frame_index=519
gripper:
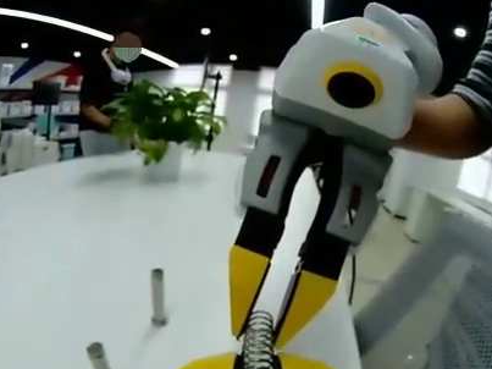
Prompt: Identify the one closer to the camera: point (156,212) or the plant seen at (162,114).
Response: point (156,212)

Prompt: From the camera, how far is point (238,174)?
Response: 43.3 in

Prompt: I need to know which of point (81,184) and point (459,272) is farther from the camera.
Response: point (81,184)

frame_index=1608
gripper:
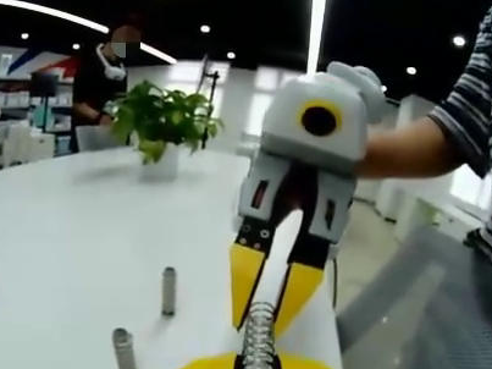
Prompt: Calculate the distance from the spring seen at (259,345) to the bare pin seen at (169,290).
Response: 6.4 in

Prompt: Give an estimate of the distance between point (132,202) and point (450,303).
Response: 24.9 in

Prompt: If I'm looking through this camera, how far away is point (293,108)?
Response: 6.6 in

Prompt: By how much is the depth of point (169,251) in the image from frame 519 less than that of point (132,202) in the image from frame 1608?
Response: 8.9 in

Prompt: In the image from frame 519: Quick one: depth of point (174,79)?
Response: 186.3 in

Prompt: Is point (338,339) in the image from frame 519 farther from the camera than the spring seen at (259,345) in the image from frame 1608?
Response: yes

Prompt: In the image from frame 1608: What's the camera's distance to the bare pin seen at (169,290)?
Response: 9.4 in

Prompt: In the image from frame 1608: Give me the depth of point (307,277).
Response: 5.6 in

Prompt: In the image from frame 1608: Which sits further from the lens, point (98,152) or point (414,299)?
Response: point (98,152)

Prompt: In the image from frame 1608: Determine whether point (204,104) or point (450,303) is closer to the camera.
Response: point (450,303)

